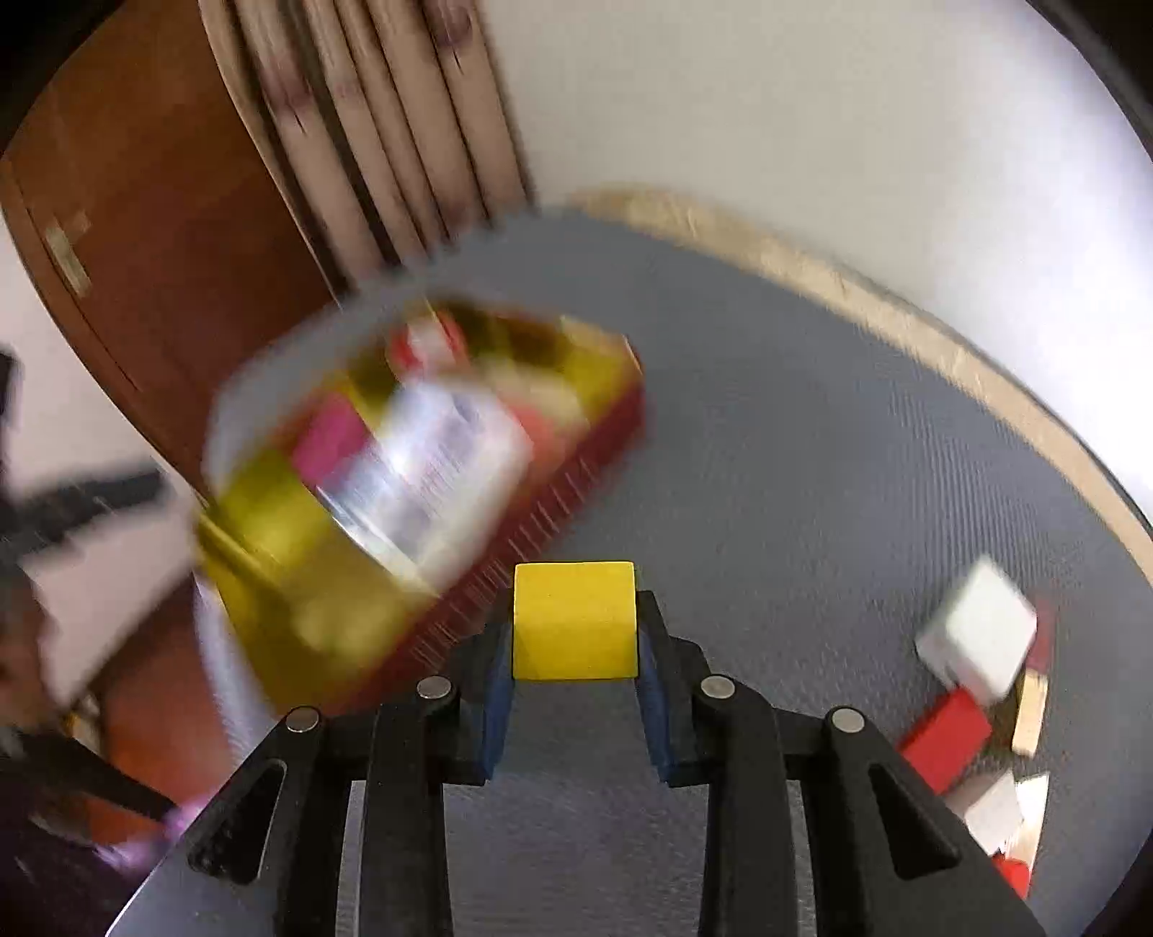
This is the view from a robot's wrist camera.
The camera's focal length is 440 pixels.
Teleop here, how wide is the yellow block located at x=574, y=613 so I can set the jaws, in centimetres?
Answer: 2.9
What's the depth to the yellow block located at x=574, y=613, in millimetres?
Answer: 100
